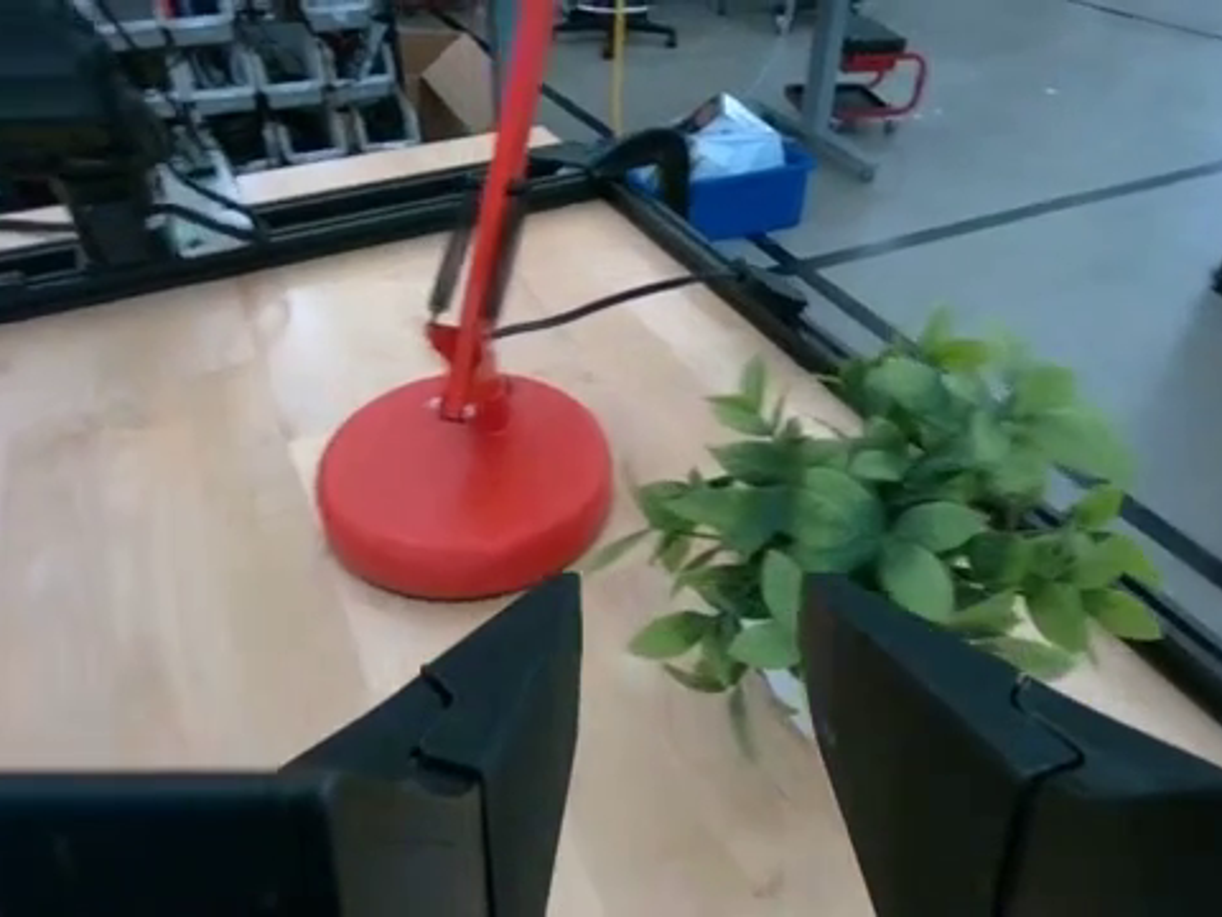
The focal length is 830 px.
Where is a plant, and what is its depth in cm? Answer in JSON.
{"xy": [894, 500], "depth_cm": 24.5}
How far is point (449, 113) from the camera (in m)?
2.539
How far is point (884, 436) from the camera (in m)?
0.260
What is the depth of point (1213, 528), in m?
1.554
